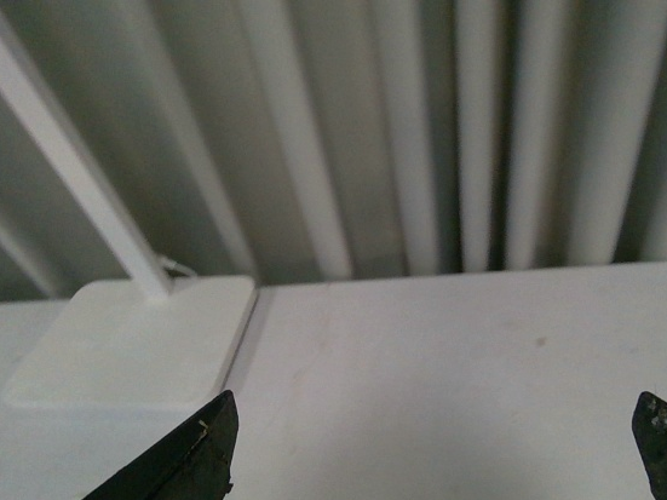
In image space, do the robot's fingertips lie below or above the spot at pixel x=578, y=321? The robot's fingertips appear below the spot at pixel x=578, y=321 in the photo.
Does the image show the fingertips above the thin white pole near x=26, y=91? Nope.
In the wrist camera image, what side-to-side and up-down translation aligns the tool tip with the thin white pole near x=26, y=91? It needs 26.8 cm left and 2.5 cm up.
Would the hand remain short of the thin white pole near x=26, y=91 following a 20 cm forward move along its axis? Yep
